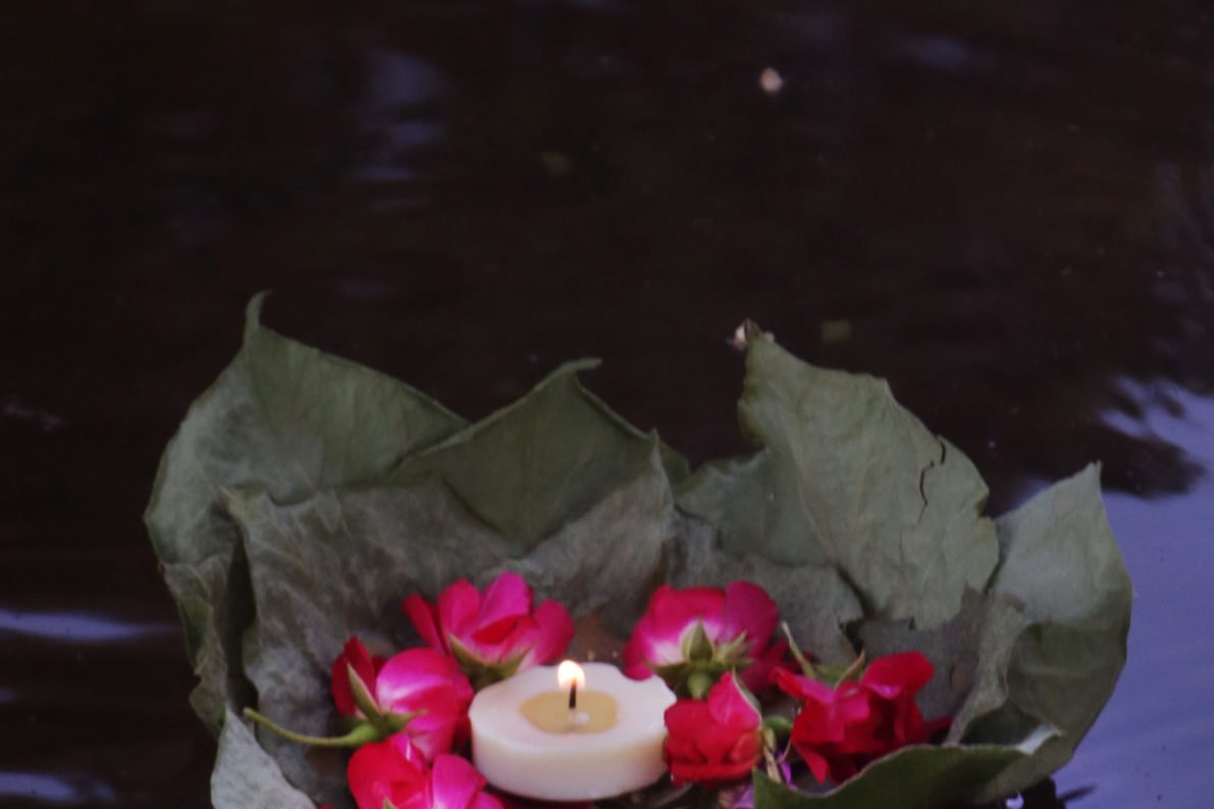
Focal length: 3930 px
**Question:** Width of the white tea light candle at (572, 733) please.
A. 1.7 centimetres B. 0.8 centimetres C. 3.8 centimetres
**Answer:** C. 3.8 centimetres

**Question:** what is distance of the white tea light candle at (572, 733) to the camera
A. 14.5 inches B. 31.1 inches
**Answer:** B. 31.1 inches

